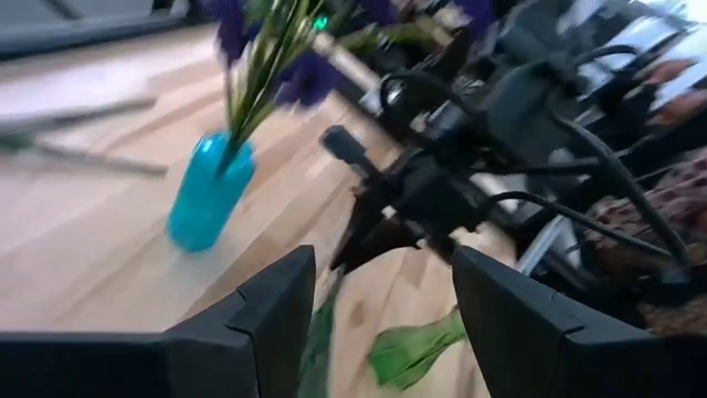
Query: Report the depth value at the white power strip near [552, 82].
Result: I can't answer that: there isn't a white power strip in the photo.
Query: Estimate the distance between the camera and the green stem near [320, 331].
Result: 390 mm
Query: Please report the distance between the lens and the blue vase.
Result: 311 mm
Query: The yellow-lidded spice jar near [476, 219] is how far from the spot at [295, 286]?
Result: I can't spot any yellow-lidded spice jar.
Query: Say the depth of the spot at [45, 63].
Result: 398 mm
